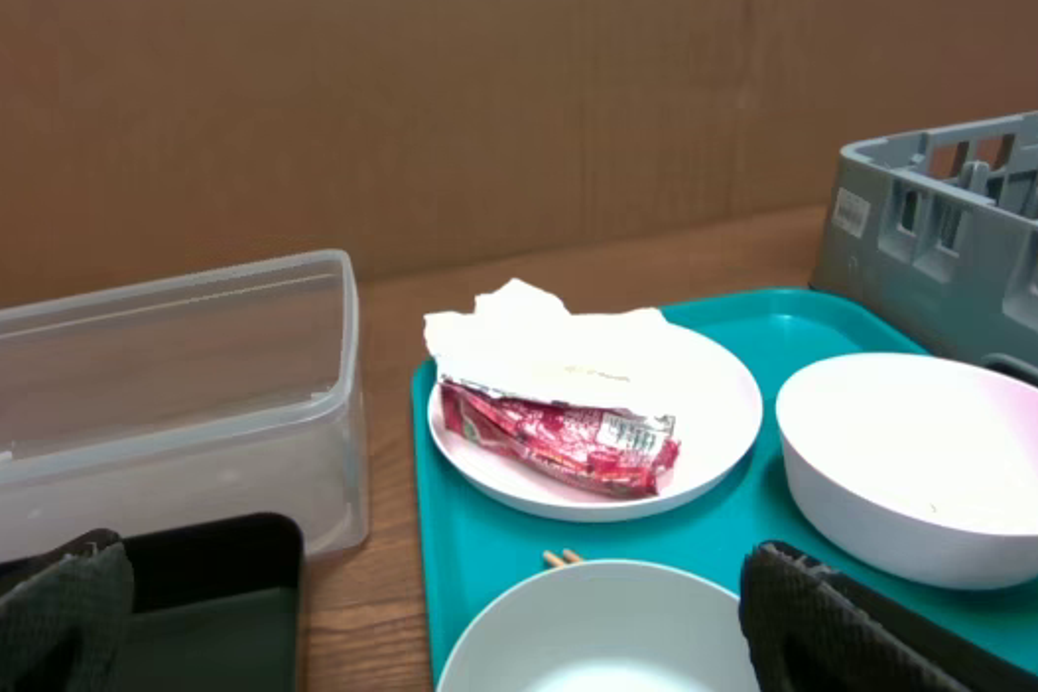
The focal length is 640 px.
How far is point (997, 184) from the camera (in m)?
0.464
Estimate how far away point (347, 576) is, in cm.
31.4
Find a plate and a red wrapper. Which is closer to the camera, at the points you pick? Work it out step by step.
Plate: pixel (702, 389), depth ≈ 38.2 cm
Red wrapper: pixel (605, 452), depth ≈ 32.6 cm
Comparison: 32.6 < 38.2
Closer to the camera: red wrapper
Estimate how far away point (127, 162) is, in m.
0.563
